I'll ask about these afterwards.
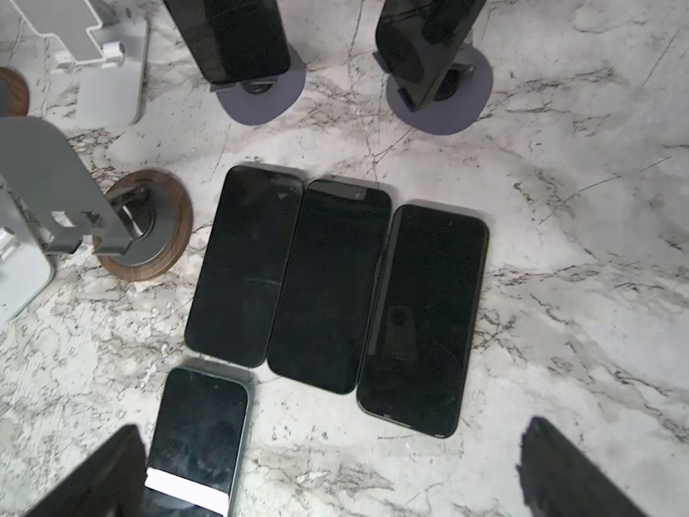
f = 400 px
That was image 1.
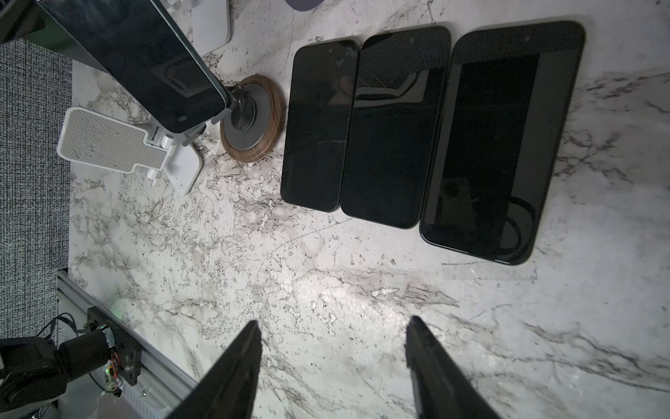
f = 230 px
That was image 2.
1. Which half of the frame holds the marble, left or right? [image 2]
Right.
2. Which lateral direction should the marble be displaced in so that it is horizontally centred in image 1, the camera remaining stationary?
Left.
